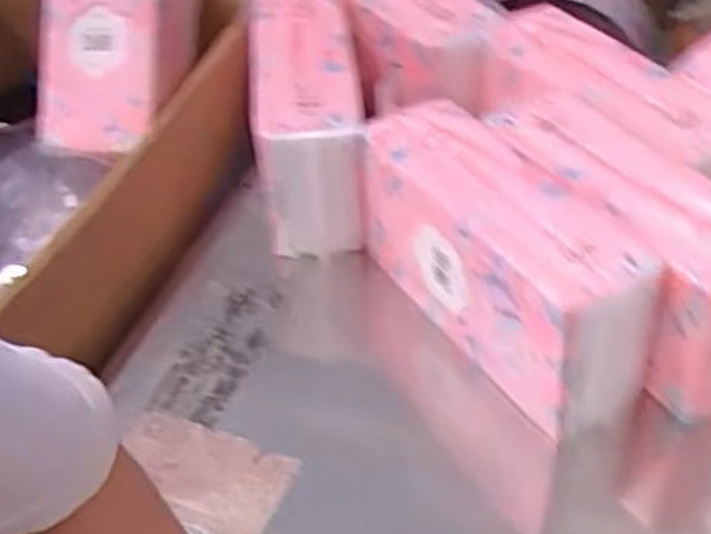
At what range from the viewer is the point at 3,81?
1.112 metres

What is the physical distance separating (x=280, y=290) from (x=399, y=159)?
0.171 metres

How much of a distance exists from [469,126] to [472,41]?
137 mm

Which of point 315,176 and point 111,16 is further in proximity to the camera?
point 111,16

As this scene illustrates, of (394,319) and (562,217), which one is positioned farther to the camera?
(394,319)

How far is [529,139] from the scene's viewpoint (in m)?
0.686

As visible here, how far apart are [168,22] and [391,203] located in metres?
0.370

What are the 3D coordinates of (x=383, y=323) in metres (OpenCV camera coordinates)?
(0.024, 0.048, 0.772)

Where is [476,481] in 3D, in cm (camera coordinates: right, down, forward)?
(9.4, 16.6, 70.6)

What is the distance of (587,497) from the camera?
2.132 ft

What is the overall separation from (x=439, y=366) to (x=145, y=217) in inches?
13.00

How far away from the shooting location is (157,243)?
2.835 ft

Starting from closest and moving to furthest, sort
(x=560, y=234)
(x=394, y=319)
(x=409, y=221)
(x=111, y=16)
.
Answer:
(x=560, y=234) < (x=409, y=221) < (x=394, y=319) < (x=111, y=16)

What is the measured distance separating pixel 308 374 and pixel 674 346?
1.003ft

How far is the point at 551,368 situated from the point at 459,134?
0.646 ft

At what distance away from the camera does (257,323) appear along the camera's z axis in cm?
72.3

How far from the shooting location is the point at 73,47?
880mm

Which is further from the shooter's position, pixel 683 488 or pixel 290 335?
pixel 290 335

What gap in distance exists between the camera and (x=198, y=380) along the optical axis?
67.9cm

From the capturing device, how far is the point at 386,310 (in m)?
0.769

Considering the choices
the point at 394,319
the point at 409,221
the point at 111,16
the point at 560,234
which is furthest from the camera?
the point at 111,16

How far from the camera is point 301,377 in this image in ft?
2.558

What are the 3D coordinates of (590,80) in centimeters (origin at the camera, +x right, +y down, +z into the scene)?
(19.5, -15.5, 74.6)
